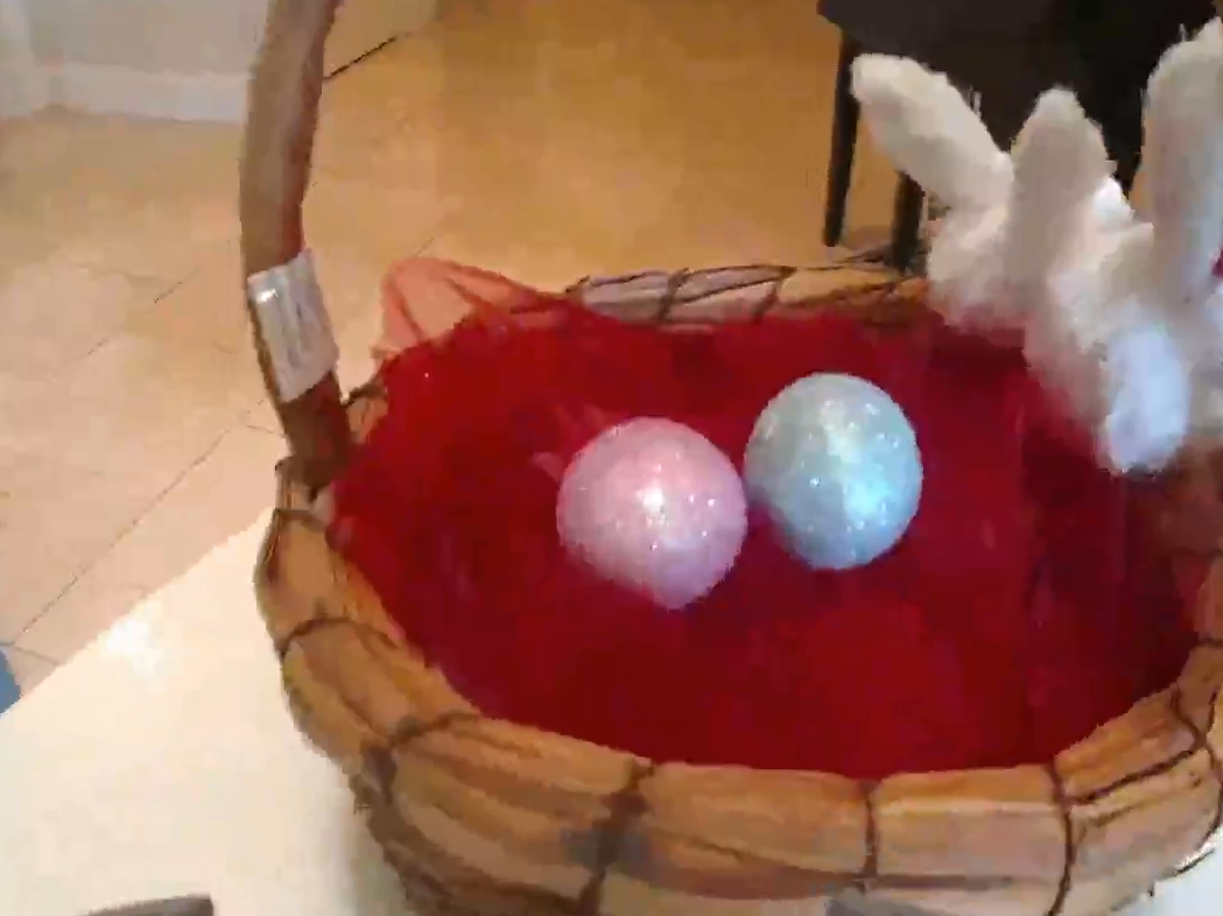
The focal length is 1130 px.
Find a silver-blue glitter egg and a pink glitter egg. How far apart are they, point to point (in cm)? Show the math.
Silver-blue glitter egg: pixel (834, 460), depth ≈ 24.6 cm
Pink glitter egg: pixel (647, 500), depth ≈ 22.7 cm
Gap in the image plane ≈ 4.4 cm
Depth gap = 24.6 - 22.7 = 1.9 cm
Distance = √(gap in the image plane² + depth gap²) = √(4.4² + 1.9²) = 4.8 cm
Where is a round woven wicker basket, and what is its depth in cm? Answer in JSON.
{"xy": [626, 902], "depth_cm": 19.3}
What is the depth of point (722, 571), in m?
0.238
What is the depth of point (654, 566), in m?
0.226
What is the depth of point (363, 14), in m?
3.196
